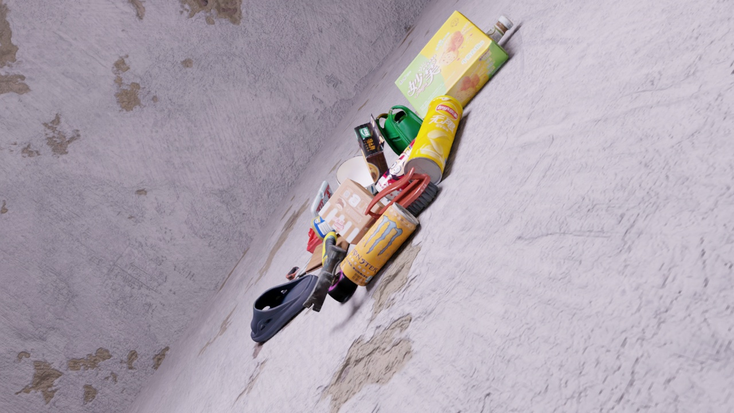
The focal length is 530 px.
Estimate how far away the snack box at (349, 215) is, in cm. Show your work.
Opposite edges: (368, 190), (336, 232)
True size across the view: about 10.5 cm
Size in pixels = sqrt((368 - 336)^2 + (232 - 190)^2) = 53 px
Depth = focal length * true size / size in pixels = 530 * 10.5 / 53 = 105.0 cm
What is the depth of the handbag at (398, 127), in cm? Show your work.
Opposite edges: (378, 115), (409, 144)
True size across the view: about 9.4 cm
Size in pixels = sqrt((409 - 378)^2 + (144 - 115)^2) = 42 px
Depth = focal length * true size / size in pixels = 530 * 9.4 / 42 = 118.6 cm
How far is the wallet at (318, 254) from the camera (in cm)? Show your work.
Opposite edges: (304, 270), (347, 242)
True size across the view: about 11.8 cm
Size in pixels = sqrt((347 - 304)^2 + (270 - 242)^2) = 51 px
Depth = focal length * true size / size in pixels = 530 * 11.8 / 51 = 122.6 cm
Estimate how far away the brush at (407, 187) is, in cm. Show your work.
Opposite edges: (373, 218), (429, 176)
True size across the view: about 12.3 cm
Size in pixels = sqrt((429 - 373)^2 + (218 - 176)^2) = 70 px
Depth = focal length * true size / size in pixels = 530 * 12.3 / 70 = 93.1 cm
